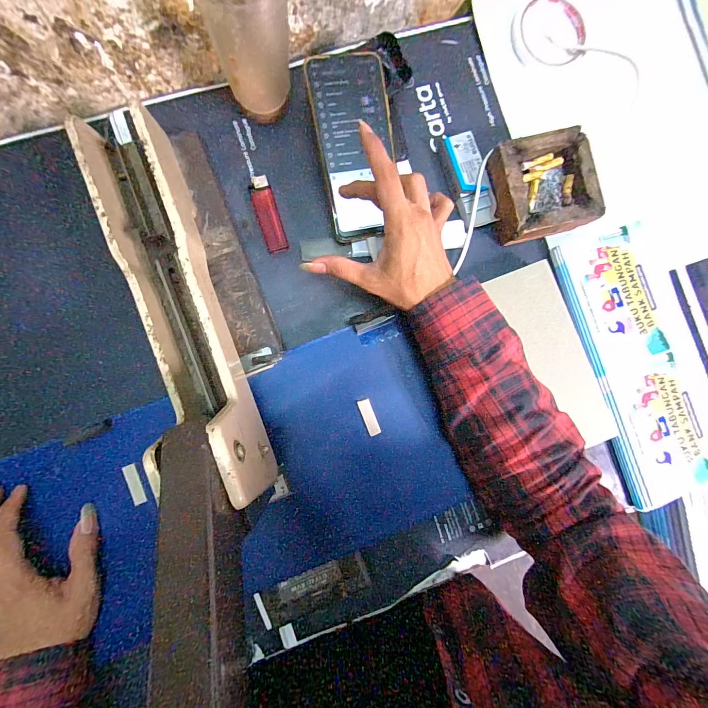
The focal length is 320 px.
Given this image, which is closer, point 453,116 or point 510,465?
point 510,465

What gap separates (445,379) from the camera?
0.294 metres

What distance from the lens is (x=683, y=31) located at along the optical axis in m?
0.400

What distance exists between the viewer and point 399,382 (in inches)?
13.15

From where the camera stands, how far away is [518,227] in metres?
0.331

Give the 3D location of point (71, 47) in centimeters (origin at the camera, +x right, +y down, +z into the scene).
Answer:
(-26.4, -28.6, 30.0)

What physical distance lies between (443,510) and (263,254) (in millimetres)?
340

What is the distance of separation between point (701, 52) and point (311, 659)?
2.743ft

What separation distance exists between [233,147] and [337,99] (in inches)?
4.89

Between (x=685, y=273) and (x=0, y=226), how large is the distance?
770 mm

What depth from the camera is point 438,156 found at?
36.9 centimetres

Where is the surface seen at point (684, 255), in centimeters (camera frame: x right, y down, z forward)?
(39.1, -11.6, 38.1)

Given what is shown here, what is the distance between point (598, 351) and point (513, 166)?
0.714ft

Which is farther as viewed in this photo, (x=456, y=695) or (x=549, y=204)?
(x=549, y=204)

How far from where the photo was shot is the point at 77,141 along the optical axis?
25.2 cm

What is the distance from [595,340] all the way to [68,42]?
0.596m

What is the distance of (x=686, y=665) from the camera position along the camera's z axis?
0.171 meters

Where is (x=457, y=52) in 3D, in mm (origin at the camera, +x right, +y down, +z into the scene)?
(122, -356, 380)

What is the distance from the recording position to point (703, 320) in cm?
37.9

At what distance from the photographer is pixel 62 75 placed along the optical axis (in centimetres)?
31.9

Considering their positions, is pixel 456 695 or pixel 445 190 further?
pixel 445 190
